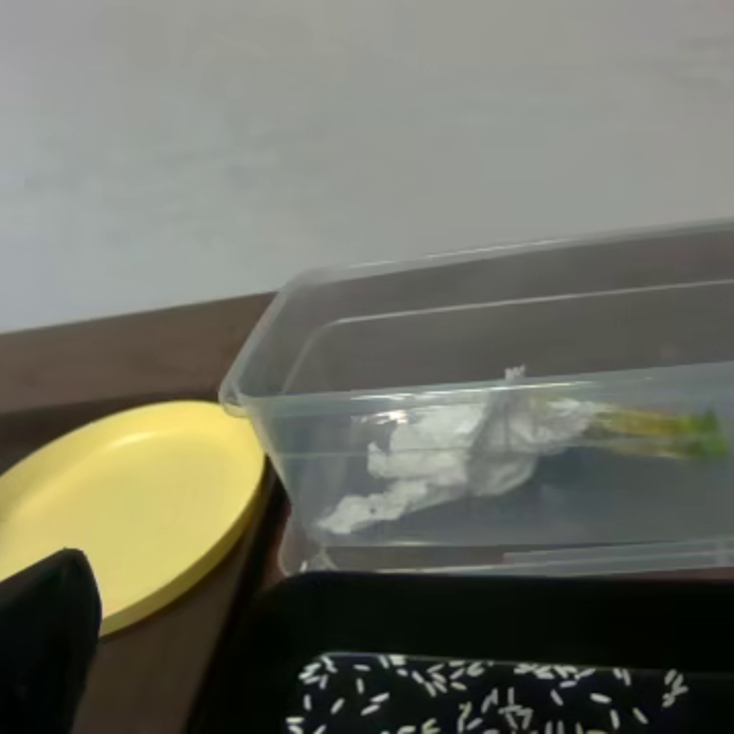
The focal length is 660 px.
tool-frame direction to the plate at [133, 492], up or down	down
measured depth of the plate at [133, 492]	40 centimetres
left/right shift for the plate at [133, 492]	17 centimetres left
